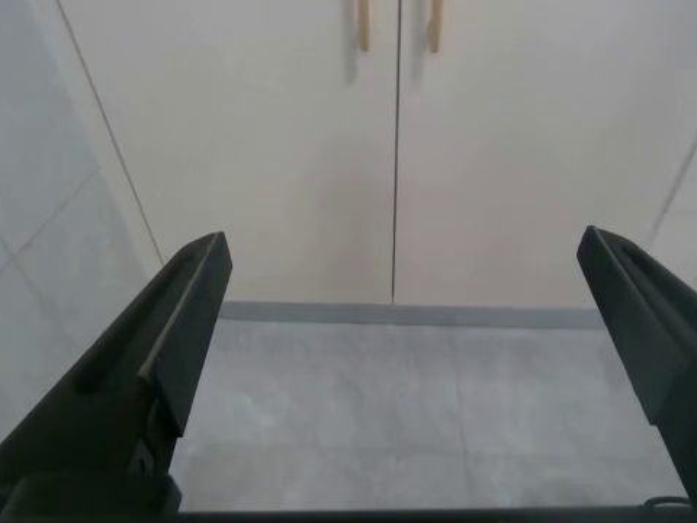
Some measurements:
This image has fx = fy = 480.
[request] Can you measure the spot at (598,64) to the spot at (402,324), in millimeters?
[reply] 616 mm
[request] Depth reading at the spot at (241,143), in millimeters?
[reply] 699 mm
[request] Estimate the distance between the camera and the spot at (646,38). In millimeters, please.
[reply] 555 mm
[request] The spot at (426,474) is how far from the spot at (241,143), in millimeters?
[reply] 603 mm
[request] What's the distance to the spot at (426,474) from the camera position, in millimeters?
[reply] 776 mm
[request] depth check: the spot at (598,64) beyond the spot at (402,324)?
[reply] Nope
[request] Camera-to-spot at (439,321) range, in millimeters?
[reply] 1011 mm
